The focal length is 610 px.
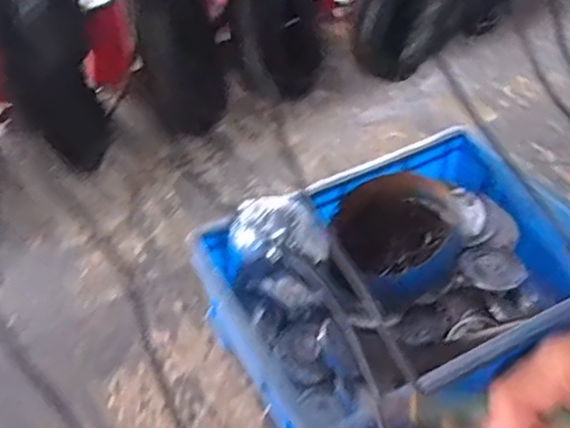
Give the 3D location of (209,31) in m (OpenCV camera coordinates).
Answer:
(-0.058, -0.139, 0.477)

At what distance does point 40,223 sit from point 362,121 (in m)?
0.55

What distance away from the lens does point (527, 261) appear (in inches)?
29.09

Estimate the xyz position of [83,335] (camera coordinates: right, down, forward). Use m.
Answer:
(-0.260, 0.157, 0.779)

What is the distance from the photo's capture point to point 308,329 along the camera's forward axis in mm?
686

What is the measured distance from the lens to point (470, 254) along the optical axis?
2.456ft

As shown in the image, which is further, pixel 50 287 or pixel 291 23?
pixel 50 287

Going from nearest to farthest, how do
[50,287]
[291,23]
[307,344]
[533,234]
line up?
[291,23]
[307,344]
[533,234]
[50,287]

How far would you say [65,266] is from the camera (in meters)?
0.86

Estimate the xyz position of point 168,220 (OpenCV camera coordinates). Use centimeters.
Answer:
(-17.7, 1.0, 92.5)

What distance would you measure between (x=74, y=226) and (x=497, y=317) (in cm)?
59.7

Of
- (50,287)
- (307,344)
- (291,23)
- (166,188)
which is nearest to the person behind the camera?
(291,23)

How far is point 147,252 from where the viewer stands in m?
0.88

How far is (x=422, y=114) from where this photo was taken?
1.07 meters

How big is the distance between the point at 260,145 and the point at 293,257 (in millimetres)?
398

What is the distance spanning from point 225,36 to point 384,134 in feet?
1.94

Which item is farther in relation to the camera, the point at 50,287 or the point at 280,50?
the point at 50,287

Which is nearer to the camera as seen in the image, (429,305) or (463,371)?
(463,371)

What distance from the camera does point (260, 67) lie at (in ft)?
1.64

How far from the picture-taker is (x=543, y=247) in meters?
0.73

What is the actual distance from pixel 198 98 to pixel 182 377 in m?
0.38

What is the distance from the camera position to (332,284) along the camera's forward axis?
683mm

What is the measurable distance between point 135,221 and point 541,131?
2.312 feet
